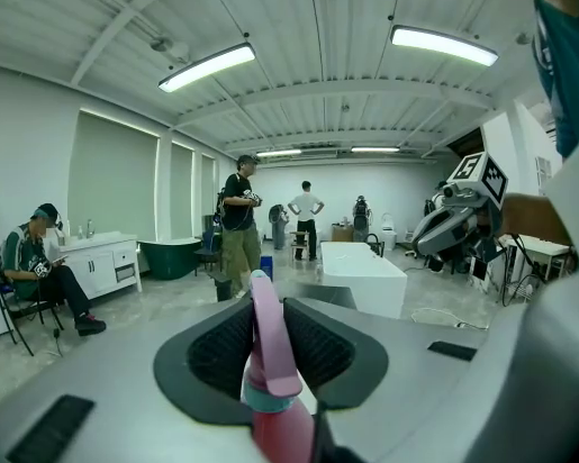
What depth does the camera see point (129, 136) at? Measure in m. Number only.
1.88
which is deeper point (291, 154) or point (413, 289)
point (291, 154)
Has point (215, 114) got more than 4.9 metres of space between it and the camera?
No.
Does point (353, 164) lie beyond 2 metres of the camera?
Yes.
